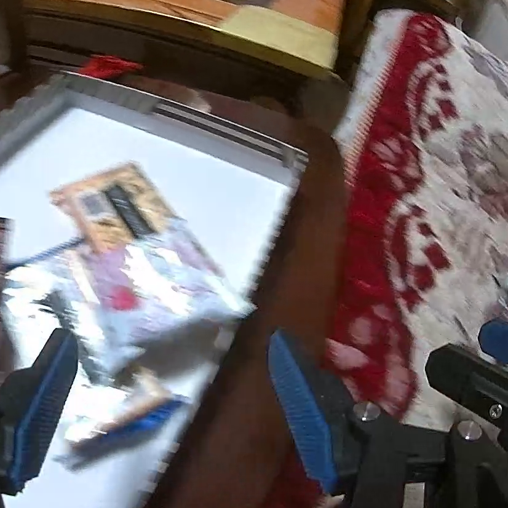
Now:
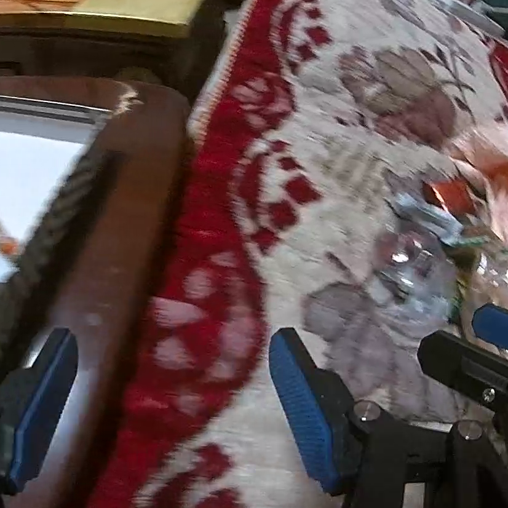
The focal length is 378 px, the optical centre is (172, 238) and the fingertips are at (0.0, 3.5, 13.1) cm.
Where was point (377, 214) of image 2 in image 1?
[487, 287]
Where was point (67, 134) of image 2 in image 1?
[256, 165]
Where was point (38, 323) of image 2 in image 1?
[240, 356]
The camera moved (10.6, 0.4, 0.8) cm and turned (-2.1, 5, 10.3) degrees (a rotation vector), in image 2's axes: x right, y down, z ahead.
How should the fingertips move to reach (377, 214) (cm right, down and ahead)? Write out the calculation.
Same point in image 1: (487, 287)
Lens distortion: too large to triangulate
Depth ≈ 28.1 cm
Right of the camera ≈ 17.0 cm
Down from the camera ≈ -2.0 cm
From the fingertips = (right, down, depth) − fingertips = (17.0, -2.0, 28.1) − (0.0, 3.5, 13.1) = (17.0, -5.5, 15.0) cm
Would closing now pinch that exact spot? no
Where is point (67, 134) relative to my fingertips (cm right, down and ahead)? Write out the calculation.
Same point in image 1: (256, 165)
Lens distortion: small
Without the rotation = (256, 165) rotated by (2.1, -5, -10.3) degrees = (207, 141)
Shift in x = 207 − 67 = 140 px
Pixels from centre = 207 − 172 = 35 px
Depth = (focal length × move right − pixels from centre × move ahead) ÷ shift = (378 × 10.6 − 35 × 0.8) ÷ 140 = (4006.8 − 28) ÷ 140 = 3978.8 ÷ 140 = 28.4 cm
Right of the camera ≈ -8.3 cm
Down from the camera ≈ -8.2 cm
From the fingertips = (right, down, depth) − fingertips = (-8.3, -8.2, 28.4) − (0.0, 3.5, 13.1) = (-8.3, -11.7, 15.3) cm
Would closing now pinch that exact spot? no
